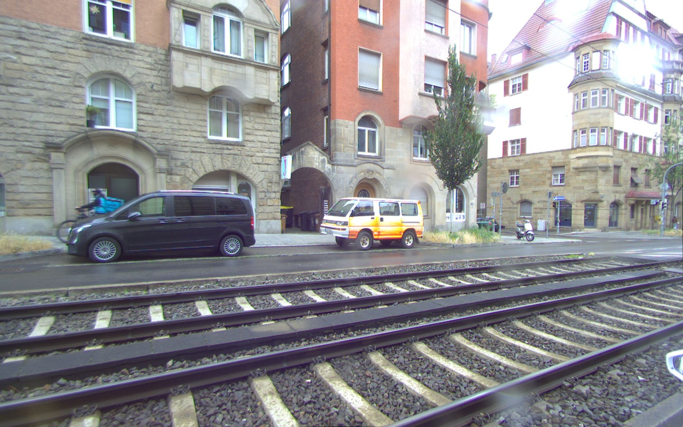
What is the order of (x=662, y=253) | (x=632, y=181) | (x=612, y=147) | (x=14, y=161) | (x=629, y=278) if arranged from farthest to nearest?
1. (x=632, y=181)
2. (x=612, y=147)
3. (x=662, y=253)
4. (x=14, y=161)
5. (x=629, y=278)

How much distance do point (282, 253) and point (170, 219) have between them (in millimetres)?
3379

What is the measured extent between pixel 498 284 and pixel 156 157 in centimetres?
1264

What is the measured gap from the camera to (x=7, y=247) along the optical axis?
356 inches

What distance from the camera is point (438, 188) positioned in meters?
21.7

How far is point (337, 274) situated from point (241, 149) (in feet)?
31.1

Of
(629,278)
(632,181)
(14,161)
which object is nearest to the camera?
(629,278)

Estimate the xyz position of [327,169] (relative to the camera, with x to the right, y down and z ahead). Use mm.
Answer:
(-854, -2266, 17623)

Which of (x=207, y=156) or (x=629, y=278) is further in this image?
(x=207, y=156)

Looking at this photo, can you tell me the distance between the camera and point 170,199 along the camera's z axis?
985 centimetres

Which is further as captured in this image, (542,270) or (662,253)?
(662,253)

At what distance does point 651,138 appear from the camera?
124 ft

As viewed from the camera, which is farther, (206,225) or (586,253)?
(586,253)

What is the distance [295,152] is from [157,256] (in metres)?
8.44

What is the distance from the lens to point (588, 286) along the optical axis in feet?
25.0

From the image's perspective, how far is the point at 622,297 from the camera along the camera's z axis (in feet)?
23.2

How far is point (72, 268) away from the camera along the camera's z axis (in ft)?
26.2

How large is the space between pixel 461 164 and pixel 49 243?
624 inches

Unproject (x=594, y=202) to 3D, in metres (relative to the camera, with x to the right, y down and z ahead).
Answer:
(23.44, -1.24, 32.76)

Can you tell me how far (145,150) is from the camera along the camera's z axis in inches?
530

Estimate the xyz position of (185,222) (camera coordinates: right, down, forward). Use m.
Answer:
(-4.50, 0.17, 9.97)

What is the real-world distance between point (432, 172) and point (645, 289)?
14302mm

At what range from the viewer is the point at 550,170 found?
35242 mm
